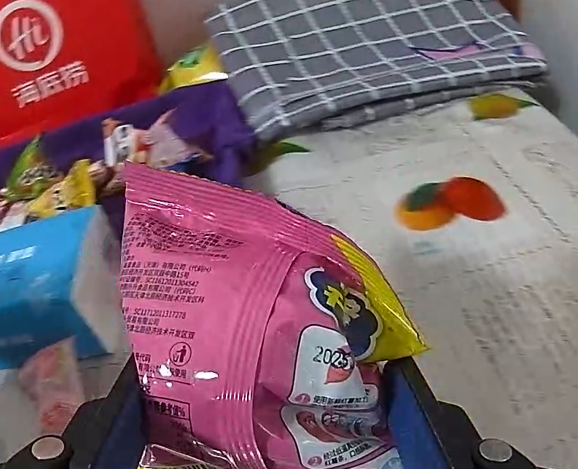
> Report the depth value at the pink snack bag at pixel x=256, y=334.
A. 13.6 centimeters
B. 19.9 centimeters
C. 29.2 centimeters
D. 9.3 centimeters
D.
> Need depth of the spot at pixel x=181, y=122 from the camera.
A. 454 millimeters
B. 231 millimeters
A.
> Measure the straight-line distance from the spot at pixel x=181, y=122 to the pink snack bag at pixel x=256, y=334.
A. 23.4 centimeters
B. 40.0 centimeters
B.
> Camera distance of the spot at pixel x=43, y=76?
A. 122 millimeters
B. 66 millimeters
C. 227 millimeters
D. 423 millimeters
D.
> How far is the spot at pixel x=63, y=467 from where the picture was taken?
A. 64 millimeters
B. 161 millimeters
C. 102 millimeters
A.
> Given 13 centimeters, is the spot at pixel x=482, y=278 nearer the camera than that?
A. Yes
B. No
B.
